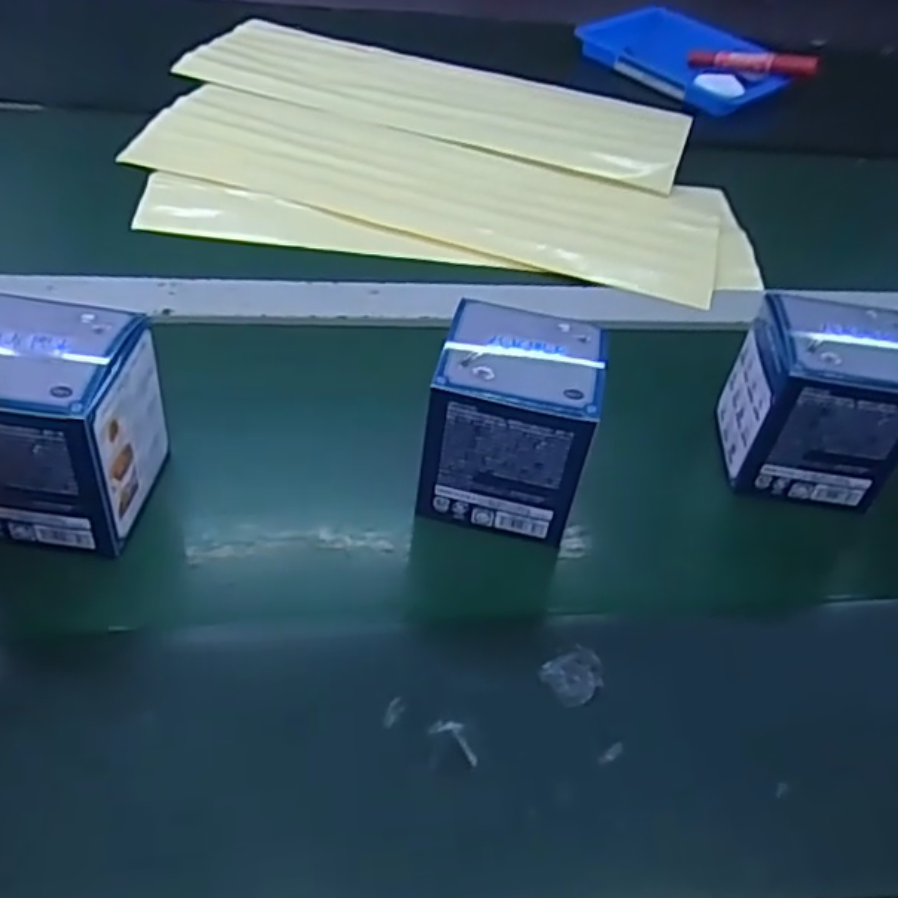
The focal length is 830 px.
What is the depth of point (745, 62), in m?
0.923
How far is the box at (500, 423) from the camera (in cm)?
44.5
